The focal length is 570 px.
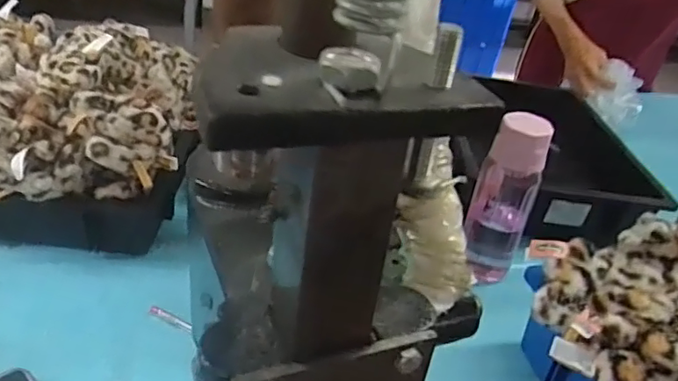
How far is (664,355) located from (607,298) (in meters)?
0.068

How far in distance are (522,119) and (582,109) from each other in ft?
1.729

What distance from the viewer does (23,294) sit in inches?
27.05

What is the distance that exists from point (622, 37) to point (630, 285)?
3.273 feet

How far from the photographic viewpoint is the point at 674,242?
2.043 feet

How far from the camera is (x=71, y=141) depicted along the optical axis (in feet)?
2.255

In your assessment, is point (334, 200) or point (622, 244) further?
point (622, 244)

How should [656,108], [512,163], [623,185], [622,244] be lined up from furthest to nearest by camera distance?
1. [656,108]
2. [623,185]
3. [512,163]
4. [622,244]

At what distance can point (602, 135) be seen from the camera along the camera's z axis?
1092 millimetres

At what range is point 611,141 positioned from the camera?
1.063 metres

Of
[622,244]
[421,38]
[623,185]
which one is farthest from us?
[623,185]

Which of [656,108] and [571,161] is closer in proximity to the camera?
[571,161]

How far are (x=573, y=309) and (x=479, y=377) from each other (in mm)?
137

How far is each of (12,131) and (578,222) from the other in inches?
30.87

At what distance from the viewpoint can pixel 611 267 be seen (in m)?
0.592

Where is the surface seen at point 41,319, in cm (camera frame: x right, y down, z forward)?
(-34.1, 14.9, 65.7)

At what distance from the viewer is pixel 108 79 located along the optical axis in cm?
81.4

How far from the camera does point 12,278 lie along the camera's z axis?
2.316 feet

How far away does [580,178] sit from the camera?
1112 mm

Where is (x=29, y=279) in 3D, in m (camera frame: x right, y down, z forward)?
(-0.384, 0.110, 0.710)

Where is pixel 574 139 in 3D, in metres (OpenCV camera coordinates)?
(0.475, -0.103, 1.154)

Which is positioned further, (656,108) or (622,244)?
(656,108)

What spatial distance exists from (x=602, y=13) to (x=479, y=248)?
91.3cm
